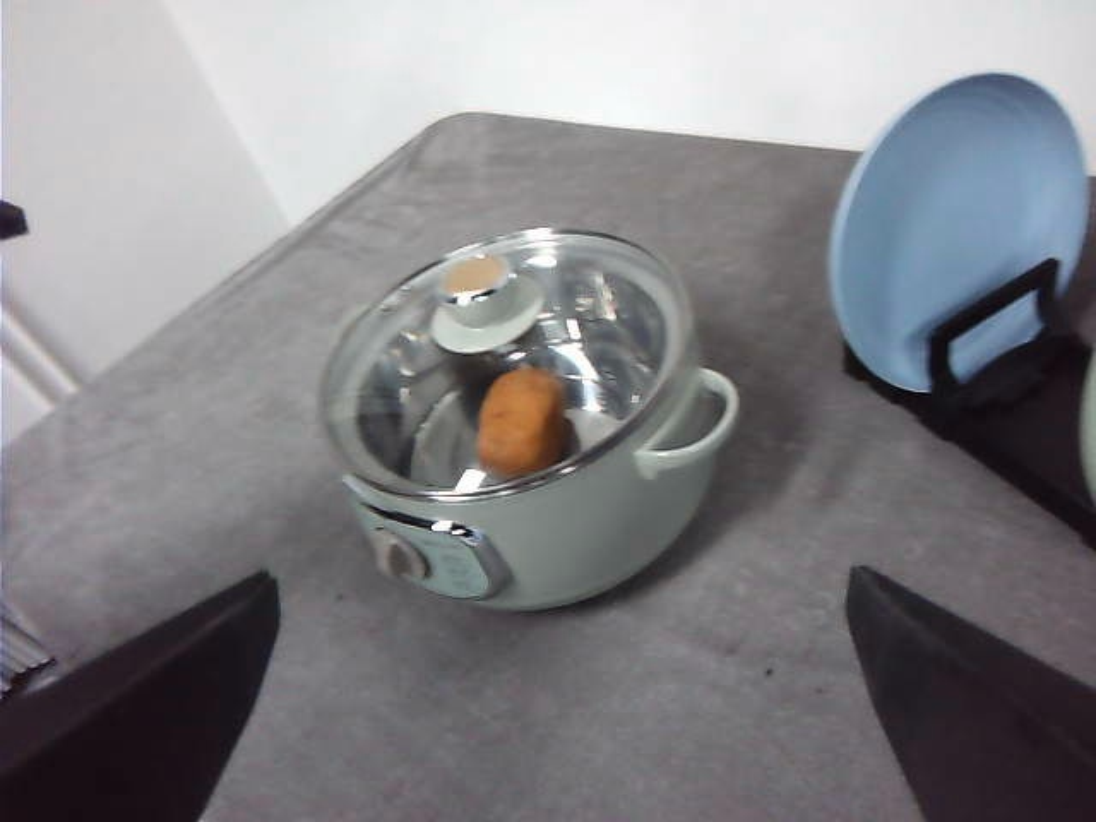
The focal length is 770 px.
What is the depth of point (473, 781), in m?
0.435
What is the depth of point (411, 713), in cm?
47.5
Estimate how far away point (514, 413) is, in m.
0.493
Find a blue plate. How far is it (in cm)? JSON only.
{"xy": [968, 192], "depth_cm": 50.9}
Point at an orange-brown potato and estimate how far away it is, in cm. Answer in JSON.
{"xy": [523, 423], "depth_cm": 48.8}
